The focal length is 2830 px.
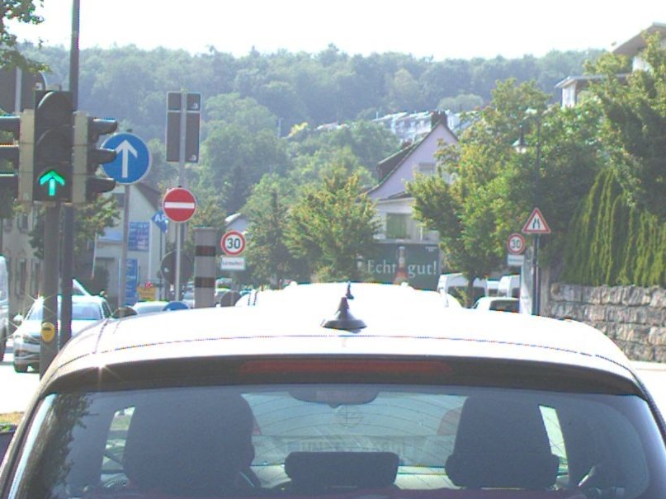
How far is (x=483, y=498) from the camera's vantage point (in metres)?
5.37

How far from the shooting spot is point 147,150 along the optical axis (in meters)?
32.9

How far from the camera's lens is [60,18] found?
16.9m

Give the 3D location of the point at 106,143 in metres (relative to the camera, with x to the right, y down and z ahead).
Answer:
(-2.31, -1.07, 28.90)

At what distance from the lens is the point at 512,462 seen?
20.6 ft

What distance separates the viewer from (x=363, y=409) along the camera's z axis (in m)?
5.10

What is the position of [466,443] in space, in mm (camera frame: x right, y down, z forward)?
(244, 352, 5150)

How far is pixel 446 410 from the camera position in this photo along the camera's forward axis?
5.06 meters

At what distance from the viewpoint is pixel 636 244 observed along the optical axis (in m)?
76.2

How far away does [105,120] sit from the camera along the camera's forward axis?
2887 centimetres

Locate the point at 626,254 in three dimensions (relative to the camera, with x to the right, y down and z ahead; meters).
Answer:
(8.12, 0.13, 78.10)

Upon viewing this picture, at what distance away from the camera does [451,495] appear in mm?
5013
